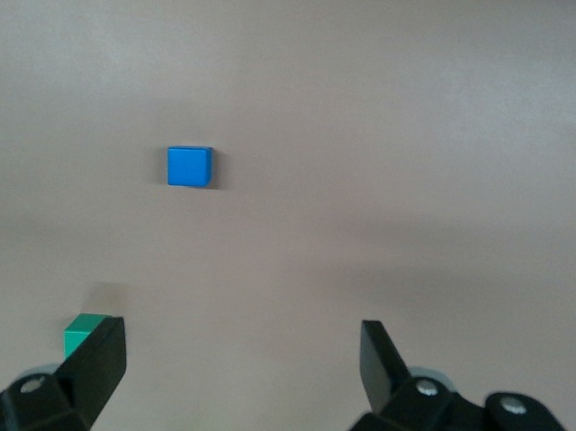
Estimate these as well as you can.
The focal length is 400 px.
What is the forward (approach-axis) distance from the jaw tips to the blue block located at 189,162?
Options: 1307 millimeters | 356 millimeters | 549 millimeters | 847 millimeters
356 millimeters
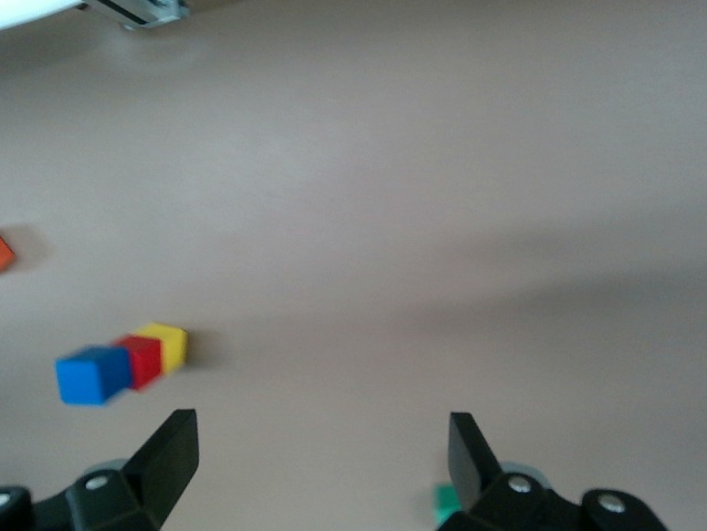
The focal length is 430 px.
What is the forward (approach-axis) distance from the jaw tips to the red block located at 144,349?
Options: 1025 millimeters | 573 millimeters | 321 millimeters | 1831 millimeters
321 millimeters
